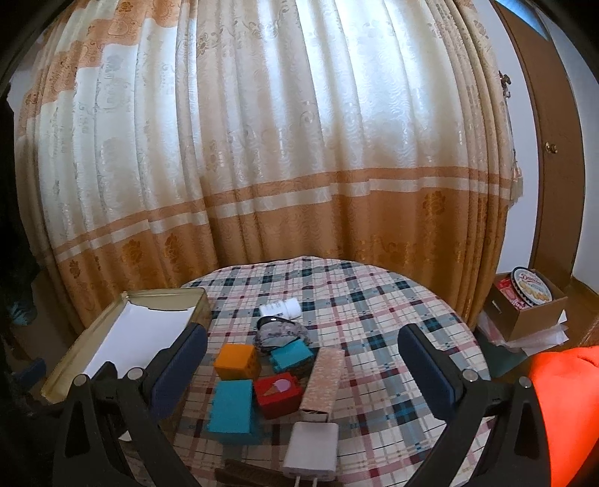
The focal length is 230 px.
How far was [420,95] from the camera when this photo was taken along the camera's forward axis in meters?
0.482

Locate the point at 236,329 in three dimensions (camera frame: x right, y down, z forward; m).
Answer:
(-0.101, 0.109, 0.332)

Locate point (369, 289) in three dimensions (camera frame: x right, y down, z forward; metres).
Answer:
(0.113, 0.053, 0.373)

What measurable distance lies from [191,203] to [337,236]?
38.3 centimetres

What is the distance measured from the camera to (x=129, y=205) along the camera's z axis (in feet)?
1.853

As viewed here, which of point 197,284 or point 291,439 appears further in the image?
point 197,284

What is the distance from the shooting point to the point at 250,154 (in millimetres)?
487

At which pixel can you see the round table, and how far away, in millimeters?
(392, 318), 299 millimeters

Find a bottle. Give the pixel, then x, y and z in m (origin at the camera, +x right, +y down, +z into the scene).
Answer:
(281, 308), at (-0.029, 0.071, 0.319)

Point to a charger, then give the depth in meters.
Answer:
(312, 449), 0.134 meters

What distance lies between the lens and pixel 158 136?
18.70 inches

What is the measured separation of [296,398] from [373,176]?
57.1cm

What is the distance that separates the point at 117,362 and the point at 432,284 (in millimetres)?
872

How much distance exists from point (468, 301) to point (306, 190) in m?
0.657

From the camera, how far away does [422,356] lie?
78 mm

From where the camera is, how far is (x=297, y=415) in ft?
0.624

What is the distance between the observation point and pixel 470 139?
0.447 meters

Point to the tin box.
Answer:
(56, 371)

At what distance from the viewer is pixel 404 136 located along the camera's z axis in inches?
20.13

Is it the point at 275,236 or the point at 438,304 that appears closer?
the point at 438,304

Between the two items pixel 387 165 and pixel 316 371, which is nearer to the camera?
pixel 316 371
